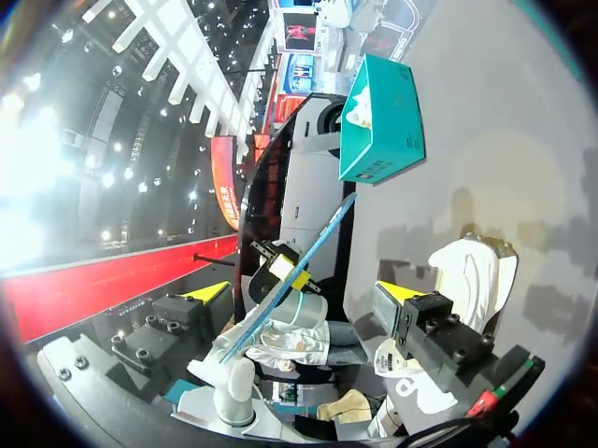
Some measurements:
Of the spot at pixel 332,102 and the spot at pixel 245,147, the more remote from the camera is the spot at pixel 245,147.
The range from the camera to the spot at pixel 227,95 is 6.44 m.
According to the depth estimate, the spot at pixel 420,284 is 0.36 m from the camera.
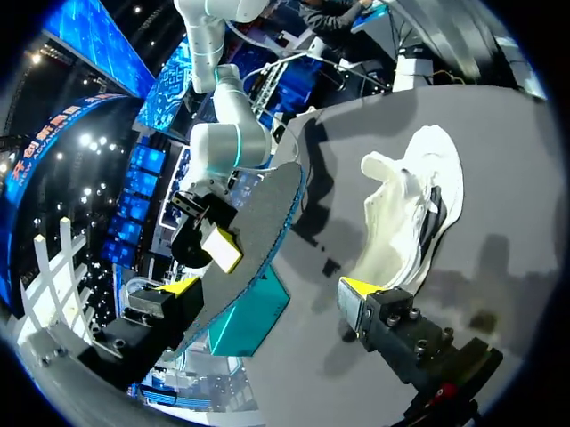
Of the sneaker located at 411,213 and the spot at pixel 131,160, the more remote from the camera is the spot at pixel 131,160.
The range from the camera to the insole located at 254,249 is 0.14 m.
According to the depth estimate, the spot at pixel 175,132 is 2.20 m from the camera.
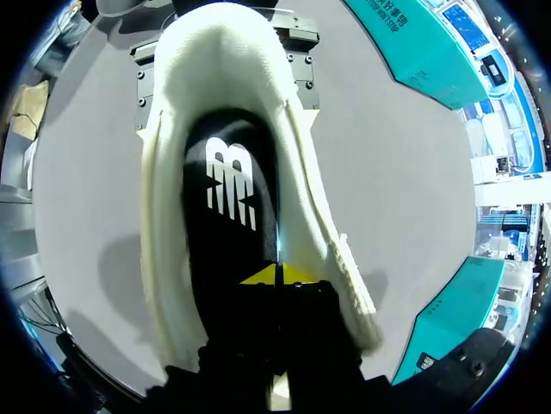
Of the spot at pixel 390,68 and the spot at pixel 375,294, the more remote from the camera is the spot at pixel 390,68.
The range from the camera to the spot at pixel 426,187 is 0.21 m.
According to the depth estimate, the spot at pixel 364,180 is 0.18 m from the camera.
